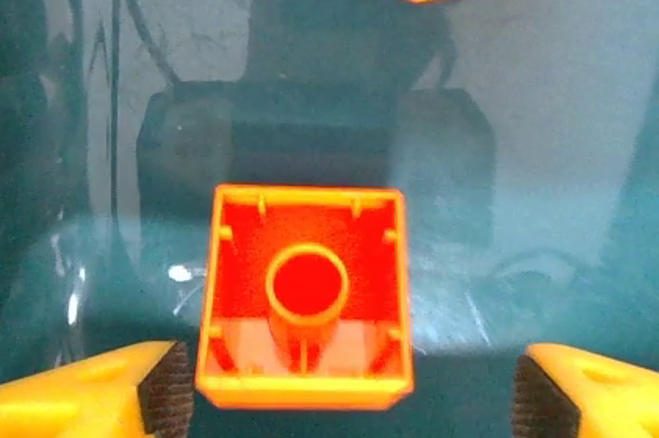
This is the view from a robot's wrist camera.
The off-center distance of the orange brick at pixel (304, 299) from the gripper centerline is 0.3 inches to the left.
The orange brick at pixel (304, 299) lies ahead of the gripper tips, along the gripper axis, by 0.5 inches.
